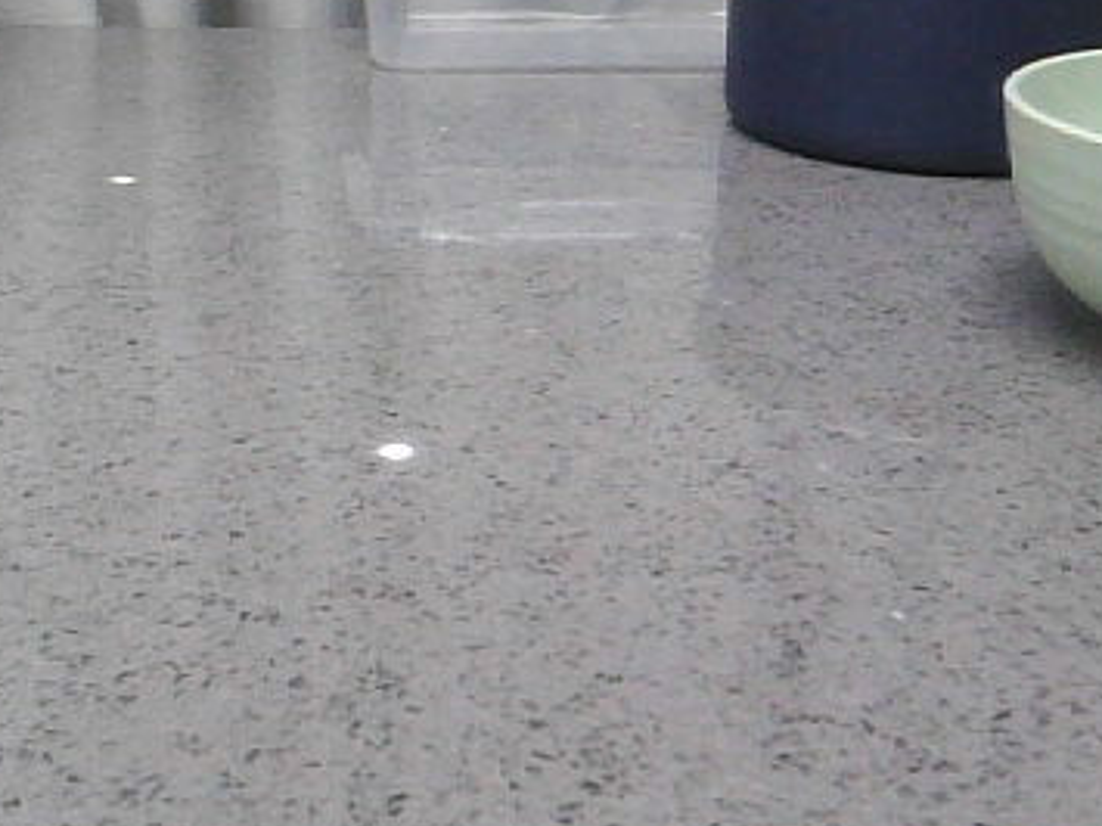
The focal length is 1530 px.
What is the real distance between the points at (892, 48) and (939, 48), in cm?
1.4
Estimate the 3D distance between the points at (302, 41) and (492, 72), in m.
0.166
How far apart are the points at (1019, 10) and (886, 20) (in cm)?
4.0
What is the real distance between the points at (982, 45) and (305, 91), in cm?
39.9
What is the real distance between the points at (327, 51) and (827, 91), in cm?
34.9
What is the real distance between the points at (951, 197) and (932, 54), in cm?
4.5
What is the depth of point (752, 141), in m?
0.538
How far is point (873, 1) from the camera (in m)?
0.484
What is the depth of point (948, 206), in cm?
49.2
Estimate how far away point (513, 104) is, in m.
0.652
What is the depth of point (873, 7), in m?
0.485
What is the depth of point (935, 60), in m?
0.483
